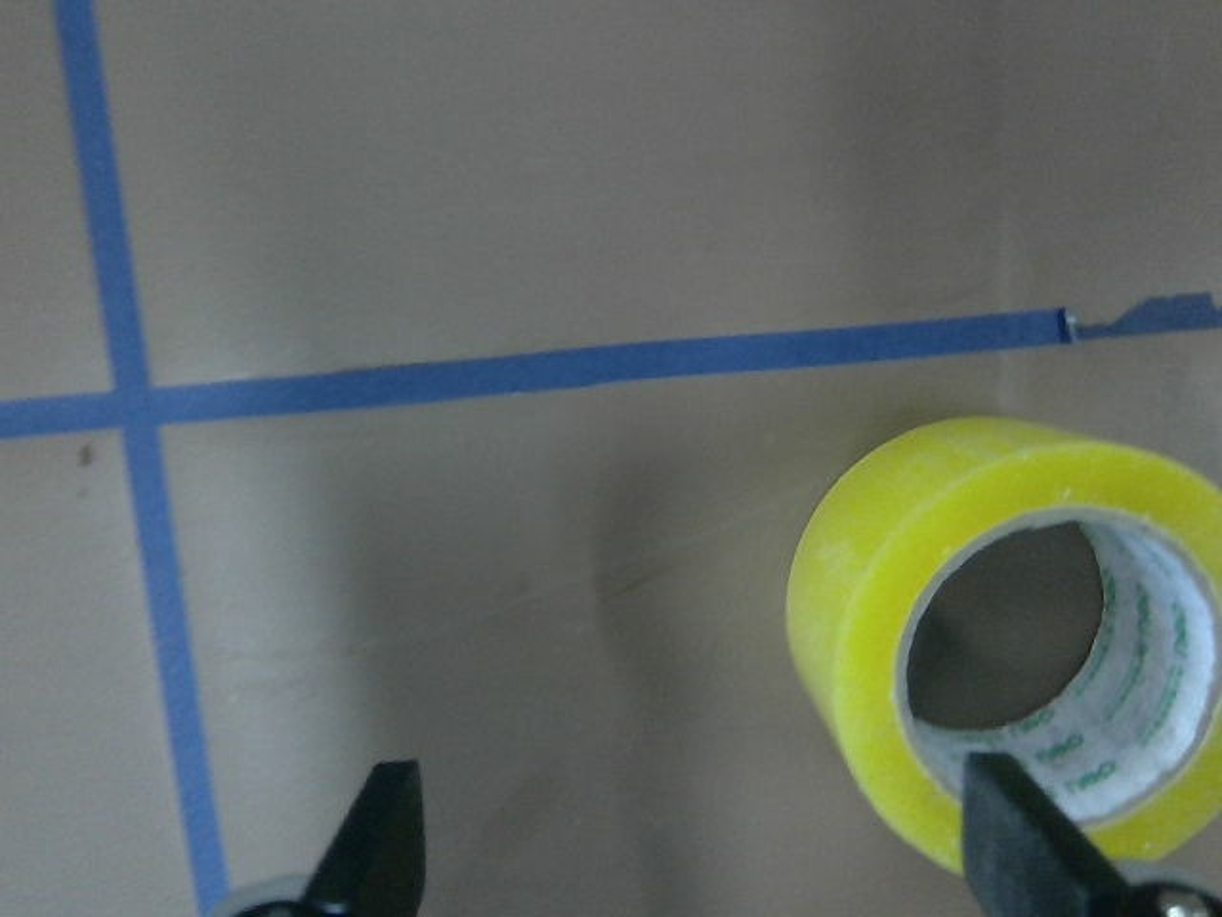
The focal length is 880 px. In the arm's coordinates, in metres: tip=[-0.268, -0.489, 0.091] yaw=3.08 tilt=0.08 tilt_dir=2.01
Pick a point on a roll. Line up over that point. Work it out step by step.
Roll: at (850, 612)
Spot straight below the gripper: (648, 608)
Offset right in the picture ~ 0.044 m
Offset up in the picture ~ 0.015 m
Picture right, in the arm's axes = (cos(yaw), sin(yaw)) = (cos(3.08), sin(3.08)) = (-0.998, 0.062)
Picture up, in the arm's axes = (-sin(yaw), cos(yaw)) = (-0.062, -0.998)
Move = offset right * picture right + offset up * picture up = 0.044 * (-0.998, 0.062) + 0.015 * (-0.062, -0.998) = (-0.045, -0.012) m
New position = tip + move = (-0.268, -0.489) + (-0.045, -0.012) = (-0.313, -0.501) m
Length of the move = sqrt((-0.045)**2 + (-0.012)**2) = 0.047 m
Lined up before the move (within 0.02 m)? 0.047 >= 0.02, so no
